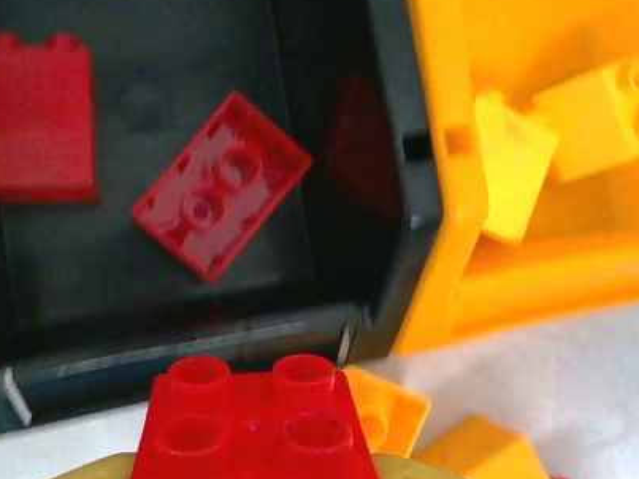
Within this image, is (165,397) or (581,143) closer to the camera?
(165,397)

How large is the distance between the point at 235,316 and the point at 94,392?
0.044m

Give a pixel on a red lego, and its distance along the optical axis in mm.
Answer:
(257, 470), 75 mm

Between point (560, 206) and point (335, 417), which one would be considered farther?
point (560, 206)

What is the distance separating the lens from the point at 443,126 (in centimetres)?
14.3

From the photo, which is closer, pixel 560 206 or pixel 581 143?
pixel 581 143

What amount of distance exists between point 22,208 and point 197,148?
60 mm

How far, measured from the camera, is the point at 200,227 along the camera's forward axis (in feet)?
0.594

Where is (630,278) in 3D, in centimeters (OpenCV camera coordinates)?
(9.7, 1.2, 20.7)

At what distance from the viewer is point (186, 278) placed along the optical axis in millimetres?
202

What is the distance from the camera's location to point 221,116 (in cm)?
18.3

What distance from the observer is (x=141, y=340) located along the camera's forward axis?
0.159 meters

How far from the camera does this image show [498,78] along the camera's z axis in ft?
0.771

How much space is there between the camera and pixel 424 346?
189mm

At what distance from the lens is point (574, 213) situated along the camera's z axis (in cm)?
24.4

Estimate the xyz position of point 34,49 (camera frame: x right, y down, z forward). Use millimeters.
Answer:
(-77, -51, 161)

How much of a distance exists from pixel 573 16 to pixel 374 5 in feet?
0.443

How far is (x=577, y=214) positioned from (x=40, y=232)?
7.58 inches
